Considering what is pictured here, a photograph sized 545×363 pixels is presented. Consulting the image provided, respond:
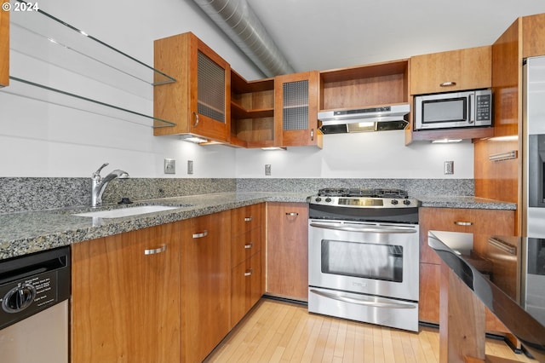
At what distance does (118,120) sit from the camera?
1581 mm

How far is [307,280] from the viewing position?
2162mm

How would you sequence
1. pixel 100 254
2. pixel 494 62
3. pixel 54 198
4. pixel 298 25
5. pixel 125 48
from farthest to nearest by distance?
pixel 298 25 > pixel 494 62 > pixel 125 48 > pixel 54 198 > pixel 100 254

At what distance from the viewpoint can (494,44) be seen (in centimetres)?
193

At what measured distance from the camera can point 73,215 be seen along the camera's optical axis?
1.12 metres

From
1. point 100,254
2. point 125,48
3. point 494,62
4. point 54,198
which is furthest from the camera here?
point 494,62

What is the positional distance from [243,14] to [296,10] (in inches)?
19.1

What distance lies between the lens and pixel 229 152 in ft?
9.54

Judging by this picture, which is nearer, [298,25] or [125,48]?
[125,48]

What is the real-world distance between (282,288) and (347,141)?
63.1 inches

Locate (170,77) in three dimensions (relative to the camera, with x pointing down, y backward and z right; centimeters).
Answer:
(-69, -171, -68)

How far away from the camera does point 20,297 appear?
0.65 m

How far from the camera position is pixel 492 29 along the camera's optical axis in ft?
8.09

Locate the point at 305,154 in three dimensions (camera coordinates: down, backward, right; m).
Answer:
(-0.30, -2.83, 0.36)

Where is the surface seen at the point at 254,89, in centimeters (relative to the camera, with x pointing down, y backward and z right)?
(-104, -286, -21)

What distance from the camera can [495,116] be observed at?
1923mm

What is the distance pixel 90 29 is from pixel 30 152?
762mm

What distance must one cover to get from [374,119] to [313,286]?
151cm

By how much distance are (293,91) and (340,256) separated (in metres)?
1.60

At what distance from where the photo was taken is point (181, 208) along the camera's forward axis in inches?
54.4

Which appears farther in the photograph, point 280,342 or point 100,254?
point 280,342

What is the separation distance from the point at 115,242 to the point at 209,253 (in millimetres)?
602
